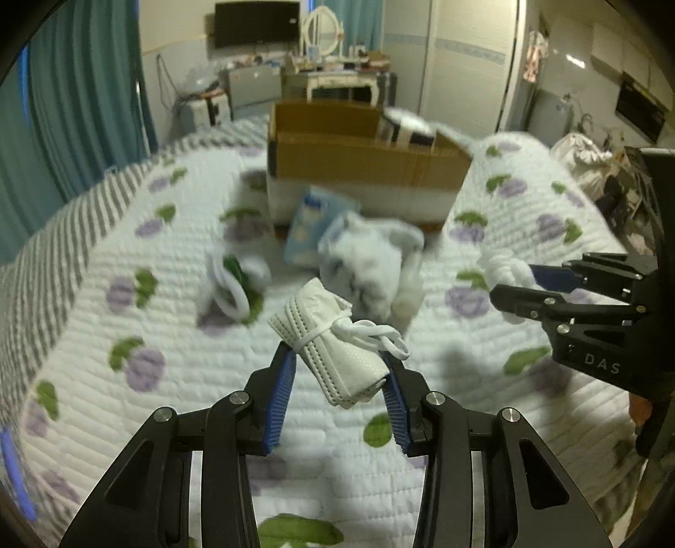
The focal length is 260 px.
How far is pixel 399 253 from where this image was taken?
0.236 m

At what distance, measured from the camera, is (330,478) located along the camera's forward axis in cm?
13.0

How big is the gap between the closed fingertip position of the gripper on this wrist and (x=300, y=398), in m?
0.072

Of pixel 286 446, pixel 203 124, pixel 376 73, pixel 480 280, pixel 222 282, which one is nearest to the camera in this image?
pixel 286 446

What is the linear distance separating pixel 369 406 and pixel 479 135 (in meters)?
2.408

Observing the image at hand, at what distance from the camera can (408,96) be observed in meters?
2.039

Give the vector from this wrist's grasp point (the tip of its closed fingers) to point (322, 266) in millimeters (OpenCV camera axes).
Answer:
(-8, -47, 62)

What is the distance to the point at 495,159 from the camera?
12.59 inches

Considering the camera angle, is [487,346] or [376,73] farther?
[376,73]

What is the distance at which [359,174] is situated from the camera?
22.0cm

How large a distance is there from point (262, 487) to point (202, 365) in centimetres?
11.1

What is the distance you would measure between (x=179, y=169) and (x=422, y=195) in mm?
365

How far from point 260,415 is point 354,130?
39.4 centimetres

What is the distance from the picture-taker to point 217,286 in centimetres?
20.8

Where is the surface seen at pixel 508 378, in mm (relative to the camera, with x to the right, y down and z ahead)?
(139, 76, 164)

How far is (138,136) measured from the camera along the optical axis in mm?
1277

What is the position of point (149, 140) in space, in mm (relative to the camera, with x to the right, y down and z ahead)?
(-1373, -1066, 1352)

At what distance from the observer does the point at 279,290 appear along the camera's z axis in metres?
0.237

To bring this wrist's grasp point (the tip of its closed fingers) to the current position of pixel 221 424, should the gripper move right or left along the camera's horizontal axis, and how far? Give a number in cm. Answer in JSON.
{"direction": "left", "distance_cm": 3.2}

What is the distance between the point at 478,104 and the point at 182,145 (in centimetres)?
226.2

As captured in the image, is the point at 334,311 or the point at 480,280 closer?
the point at 334,311

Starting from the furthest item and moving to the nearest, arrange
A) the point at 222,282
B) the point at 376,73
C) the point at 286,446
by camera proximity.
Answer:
the point at 376,73, the point at 222,282, the point at 286,446

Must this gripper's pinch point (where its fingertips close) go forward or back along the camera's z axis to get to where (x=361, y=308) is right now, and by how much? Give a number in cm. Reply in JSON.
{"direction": "forward", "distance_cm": 5.3}

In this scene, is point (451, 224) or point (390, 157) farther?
point (451, 224)

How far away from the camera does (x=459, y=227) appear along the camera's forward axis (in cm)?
30.6

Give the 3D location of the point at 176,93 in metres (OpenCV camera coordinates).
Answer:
(-1.148, -1.382, 1.244)

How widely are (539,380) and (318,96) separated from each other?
2.345 metres
